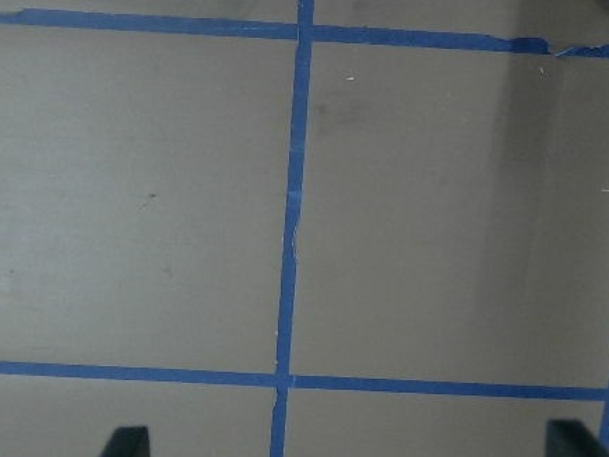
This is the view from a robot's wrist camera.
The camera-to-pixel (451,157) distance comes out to 422 millimetres.
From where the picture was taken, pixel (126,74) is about 403 millimetres away.
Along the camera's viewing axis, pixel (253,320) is 453 millimetres out.
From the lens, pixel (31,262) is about 438 millimetres away.
